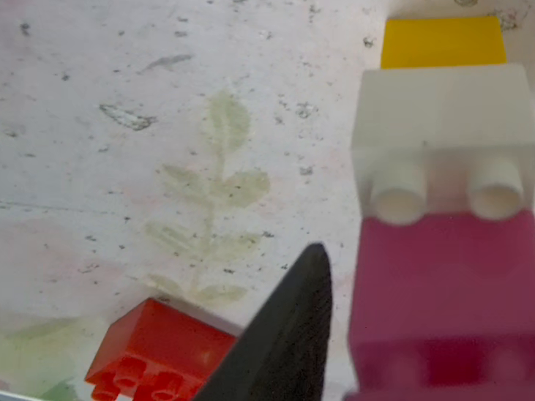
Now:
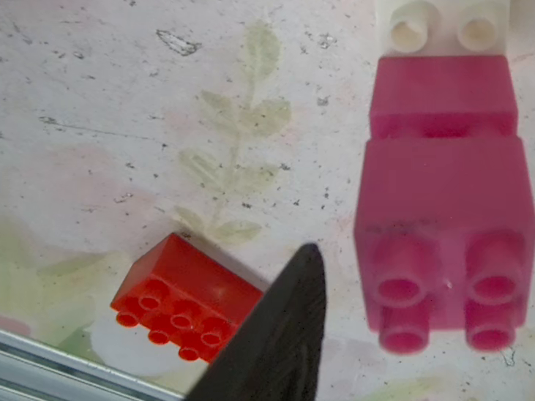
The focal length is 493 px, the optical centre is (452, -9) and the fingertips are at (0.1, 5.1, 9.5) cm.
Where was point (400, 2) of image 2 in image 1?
[389, 157]
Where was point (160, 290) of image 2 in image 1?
[137, 367]
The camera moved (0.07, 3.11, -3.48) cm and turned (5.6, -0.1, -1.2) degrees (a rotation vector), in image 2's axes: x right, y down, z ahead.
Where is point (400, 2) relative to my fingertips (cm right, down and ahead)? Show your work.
Match in image 1: (389, 157)
Lens distortion: small
Corrected for the turn = (389, 157) rotated by (-5.6, 0.1, 1.2) degrees = (383, 211)
Shift in y = 211 - 2 = 209 px
Pixels from centre = 211 - (-9) = 220 px
Depth = (focal length × move down - pixels from centre × move ahead) / shift = (493 × 3.11 - 220 × (-3.48)) / 209 = (1533.23 - (-765.6)) / 209 = 2298.83 / 209 = 11.0 cm
Right of the camera = (x - centre x) × depth / focal length = (400 - 452) × 11.0 / 493 = -1.2 cm
Down from the camera = (y - centre y) × depth / focal length = (2 - (-9)) × 11.0 / 493 = 0.2 cm
From the fingertips = (right, down, depth) - fingertips = (-1.2, 0.2, 11.0) - (0.1, 5.1, 9.5) = (-1.3, -4.9, 1.5) cm
Would the fingertips close on that exact spot? no
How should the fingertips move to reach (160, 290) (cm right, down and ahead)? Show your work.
Match in image 1: (137, 367)
Lens distortion: small
Corrected for the turn = (137, 367) rotated by (-5.6, 0.1, 1.2) degrees = (102, 442)
Shift in y = 442 - 290 = 152 px
Pixels from centre = 442 - (-9) = 451 px
Depth = (focal length × move down - pixels from centre × move ahead) / shift = (493 × 3.11 - 451 × (-3.48)) / 152 = (1533.23 - (-1569.48)) / 152 = 3102.71 / 152 = 20.4 cm
Right of the camera ≈ -12.1 cm
Down from the camera ≈ 11.6 cm
From the fingertips = (right, down, depth) - fingertips = (-12.1, 11.6, 20.4) - (0.1, 5.1, 9.5) = (-12.2, 6.5, 10.9) cm
Would the fingertips close on that exact spot? no
